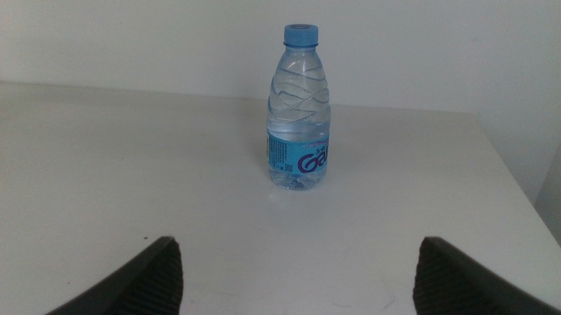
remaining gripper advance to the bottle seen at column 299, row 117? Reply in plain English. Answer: The fingertips would draw even with the bottle seen at column 299, row 117 after a forward move of 10.6 inches.
